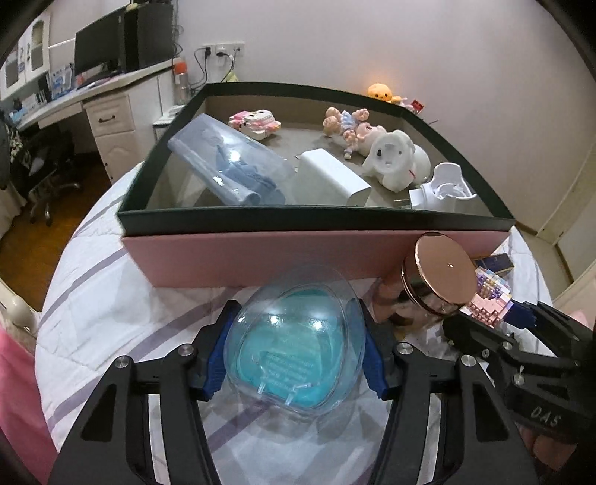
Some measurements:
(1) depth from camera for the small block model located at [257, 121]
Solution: 0.210 metres
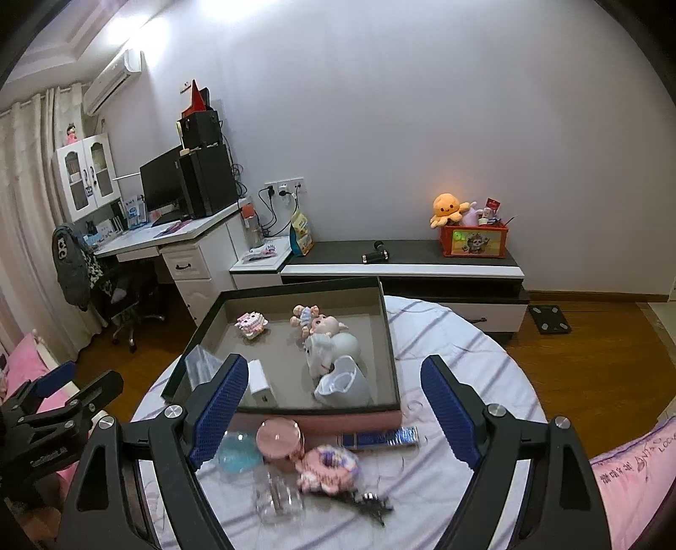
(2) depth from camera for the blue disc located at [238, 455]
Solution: 0.235 metres
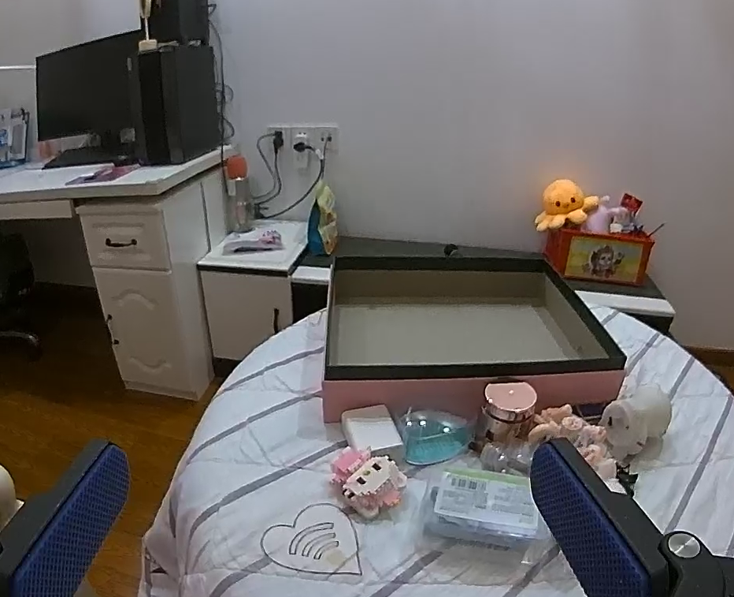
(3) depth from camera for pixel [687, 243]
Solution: 1.503 metres
